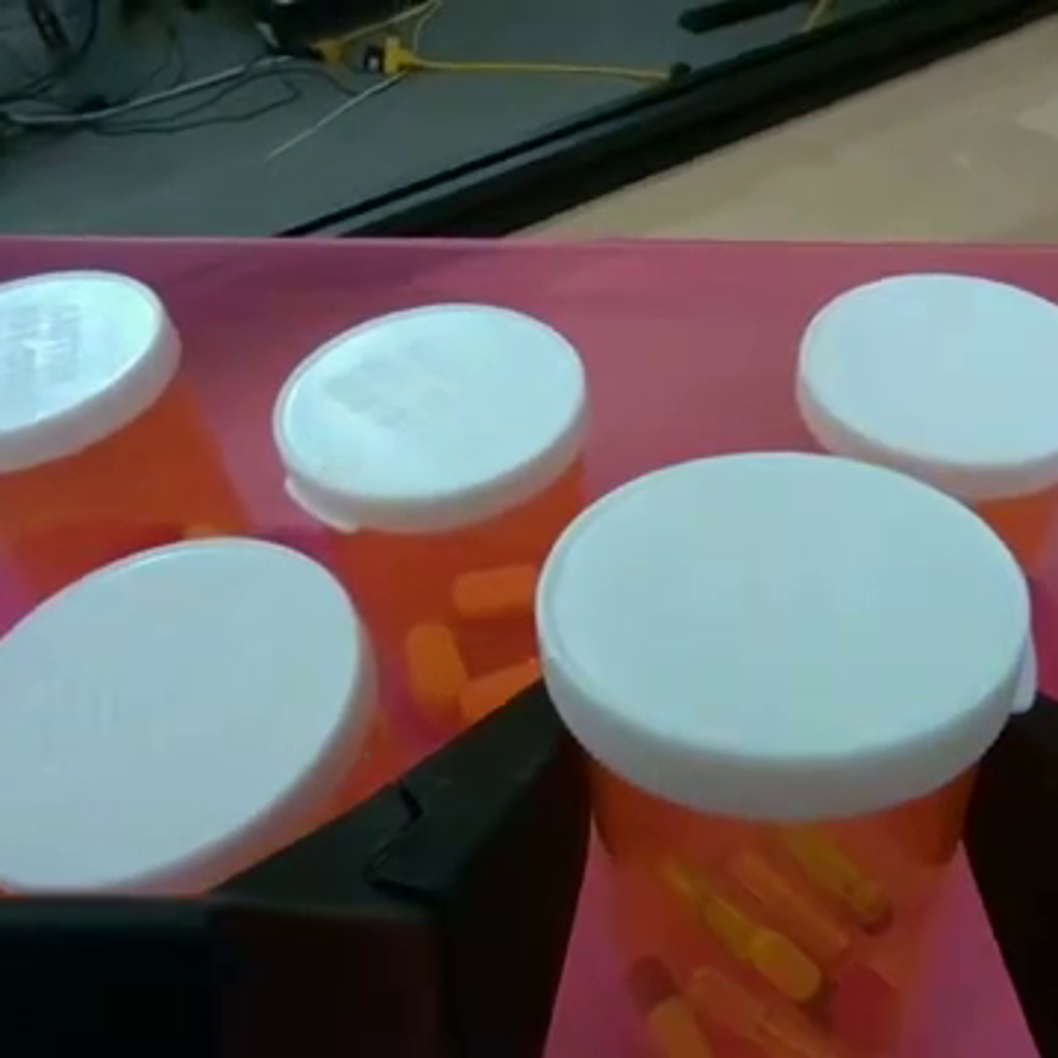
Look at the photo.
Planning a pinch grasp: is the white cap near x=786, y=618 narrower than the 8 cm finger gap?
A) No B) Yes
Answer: B
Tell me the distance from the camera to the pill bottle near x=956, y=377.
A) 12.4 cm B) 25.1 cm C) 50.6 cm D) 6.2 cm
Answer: A
